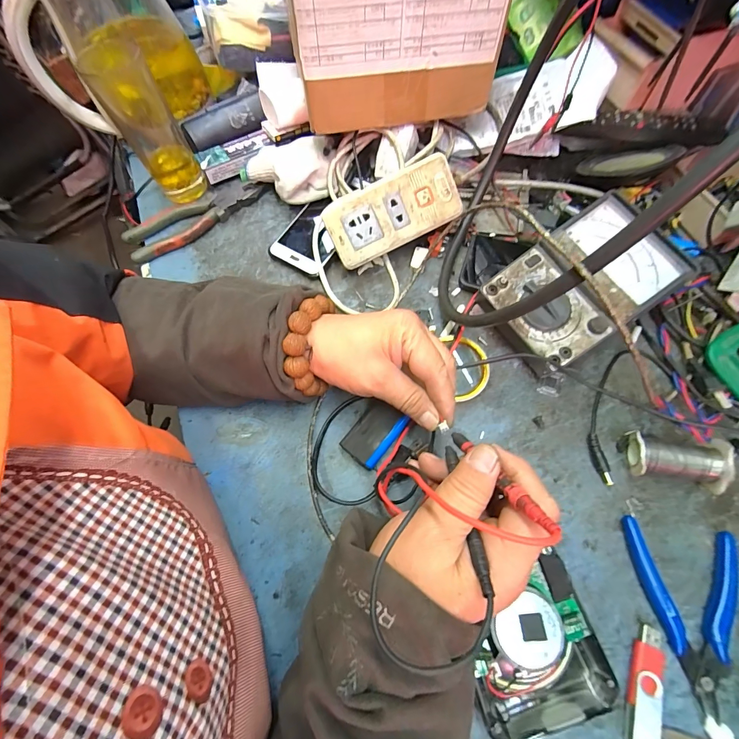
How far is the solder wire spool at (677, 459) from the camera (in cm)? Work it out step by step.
Endpoints: (620, 449), (735, 461)
Physical size ≈ 9.8 cm
Size in pixels = √((735 − 620)² + (461 − 449)²) = 116 px
Focal length ≈ 350 px
Depth = focal length × physical size ÷ size in pixels = 350 × 9.8 ÷ 116 = 29.6 cm
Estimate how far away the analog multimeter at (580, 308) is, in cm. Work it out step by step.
Endpoints: (506, 340), (655, 233)
Physical size ≈ 17.8 cm
Size in pixels = √((655 − 506)² + (340 − 233)²) = 183 px
Depth = focal length × physical size ÷ size in pixels = 350 × 17.8 ÷ 183 = 34.0 cm
